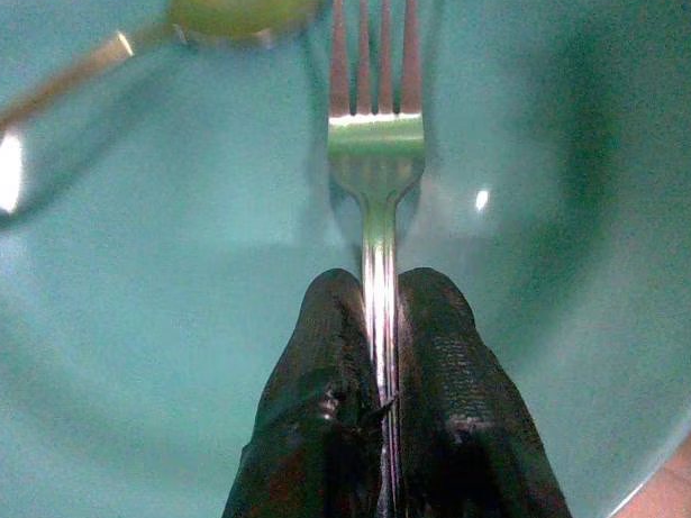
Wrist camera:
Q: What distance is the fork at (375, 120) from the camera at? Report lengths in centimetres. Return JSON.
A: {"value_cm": 10.6}
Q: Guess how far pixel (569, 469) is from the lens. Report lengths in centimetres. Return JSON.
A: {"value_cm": 8.1}
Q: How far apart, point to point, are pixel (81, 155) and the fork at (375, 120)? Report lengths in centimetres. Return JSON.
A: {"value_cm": 8.6}
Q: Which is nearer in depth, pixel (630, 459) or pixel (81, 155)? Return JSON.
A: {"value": "pixel (630, 459)"}
